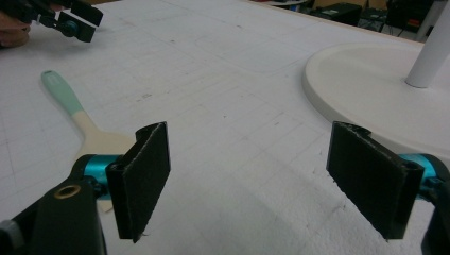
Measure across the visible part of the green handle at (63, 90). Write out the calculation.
Physical size ≈ 1.9 cm
Edges: (54, 98), (69, 86)
Apparent size = √((69 − 54)² + (98 − 86)²) = 19 px
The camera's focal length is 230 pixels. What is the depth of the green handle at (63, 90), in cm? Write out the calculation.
Depth = focal length × physical size / apparent size = 230 × 1.9 / 19 = 23.0 cm
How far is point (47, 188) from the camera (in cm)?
14.5
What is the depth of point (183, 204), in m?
0.137
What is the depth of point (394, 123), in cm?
17.6
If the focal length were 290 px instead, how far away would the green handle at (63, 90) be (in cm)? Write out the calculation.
Depth = focal length × physical size / apparent size = 290 × 1.9 / 19 = 29.0 cm
